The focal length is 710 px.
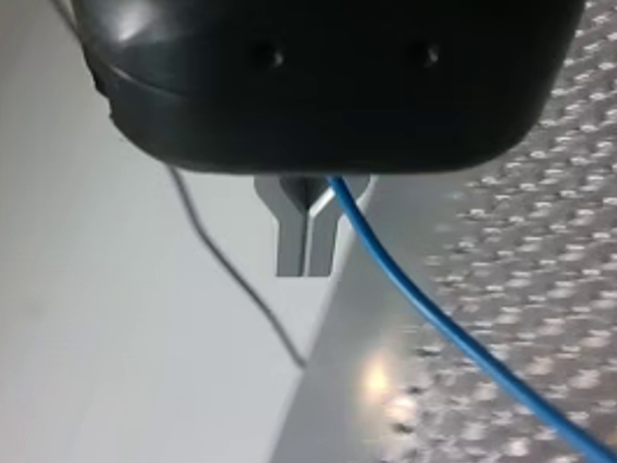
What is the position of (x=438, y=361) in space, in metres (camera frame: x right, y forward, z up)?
(0.064, 0.359, -0.065)

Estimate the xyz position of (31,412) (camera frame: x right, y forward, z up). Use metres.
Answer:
(-0.505, 1.256, -0.332)

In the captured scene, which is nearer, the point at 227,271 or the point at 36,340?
the point at 227,271

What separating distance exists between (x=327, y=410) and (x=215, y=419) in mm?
809

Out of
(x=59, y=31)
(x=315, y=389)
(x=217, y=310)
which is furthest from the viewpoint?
(x=59, y=31)

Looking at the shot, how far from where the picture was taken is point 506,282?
1.198ft

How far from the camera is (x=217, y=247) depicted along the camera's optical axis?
1.271 m

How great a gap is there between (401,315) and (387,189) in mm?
77

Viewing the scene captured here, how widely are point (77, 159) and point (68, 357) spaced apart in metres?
0.446

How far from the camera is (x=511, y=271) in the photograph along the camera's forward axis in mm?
367

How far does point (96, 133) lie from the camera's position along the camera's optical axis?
59.19 inches

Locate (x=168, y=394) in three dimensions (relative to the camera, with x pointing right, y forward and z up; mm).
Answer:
(-236, 1178, -276)

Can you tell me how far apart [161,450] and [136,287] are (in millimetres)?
308

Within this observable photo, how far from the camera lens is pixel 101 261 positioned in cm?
134.9

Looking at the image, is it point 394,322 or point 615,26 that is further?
point 615,26

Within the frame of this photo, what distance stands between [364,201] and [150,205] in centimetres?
101.2

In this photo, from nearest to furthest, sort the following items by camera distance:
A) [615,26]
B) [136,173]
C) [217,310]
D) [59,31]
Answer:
[615,26], [217,310], [136,173], [59,31]

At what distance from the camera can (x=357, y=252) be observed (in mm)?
400

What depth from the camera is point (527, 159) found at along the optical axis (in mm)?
391

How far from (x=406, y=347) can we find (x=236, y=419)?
0.807 metres

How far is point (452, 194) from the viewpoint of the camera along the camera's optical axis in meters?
0.396

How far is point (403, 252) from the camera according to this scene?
392mm

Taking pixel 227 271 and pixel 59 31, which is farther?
pixel 59 31
